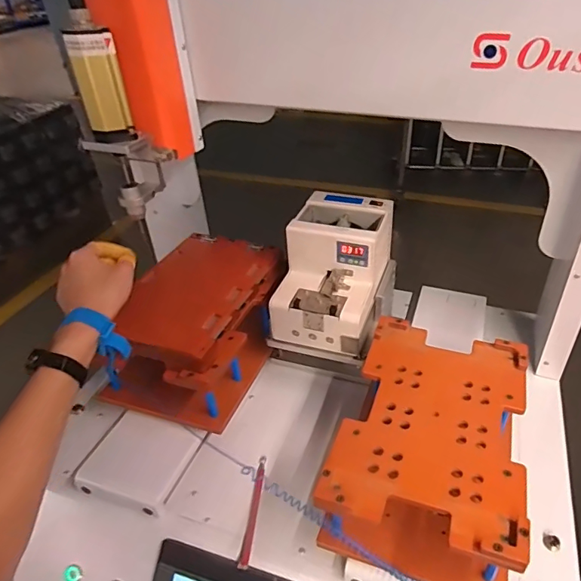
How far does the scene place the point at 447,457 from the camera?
464 millimetres

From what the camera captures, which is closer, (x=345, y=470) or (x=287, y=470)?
(x=345, y=470)

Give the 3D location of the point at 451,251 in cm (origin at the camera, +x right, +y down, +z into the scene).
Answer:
(86.1, -20.6, 237.2)

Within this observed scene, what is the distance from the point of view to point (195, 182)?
0.81 metres

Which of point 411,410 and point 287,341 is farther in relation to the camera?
point 287,341

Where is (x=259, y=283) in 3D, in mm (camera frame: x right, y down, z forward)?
(-41, -11, 671)

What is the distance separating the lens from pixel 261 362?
689mm

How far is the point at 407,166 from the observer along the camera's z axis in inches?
96.11

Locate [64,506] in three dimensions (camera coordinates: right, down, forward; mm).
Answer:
(-273, 264, 605)

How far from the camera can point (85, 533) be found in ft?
1.97

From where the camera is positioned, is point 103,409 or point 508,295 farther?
point 508,295

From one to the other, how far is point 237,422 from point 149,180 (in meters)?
0.36

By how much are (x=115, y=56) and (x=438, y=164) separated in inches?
88.98

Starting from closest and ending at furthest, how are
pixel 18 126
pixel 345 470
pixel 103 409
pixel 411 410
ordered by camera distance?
pixel 345 470, pixel 411 410, pixel 103 409, pixel 18 126

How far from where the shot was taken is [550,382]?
670mm

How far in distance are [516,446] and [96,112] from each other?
0.66m

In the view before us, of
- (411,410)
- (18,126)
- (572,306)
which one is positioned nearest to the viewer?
(411,410)

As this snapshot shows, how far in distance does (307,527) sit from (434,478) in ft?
0.61

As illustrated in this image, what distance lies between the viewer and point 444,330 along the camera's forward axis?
2.420 ft

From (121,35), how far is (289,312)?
1.218 feet

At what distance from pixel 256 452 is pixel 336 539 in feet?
0.59

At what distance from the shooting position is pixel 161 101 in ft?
1.88

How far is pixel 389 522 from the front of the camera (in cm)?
49.4
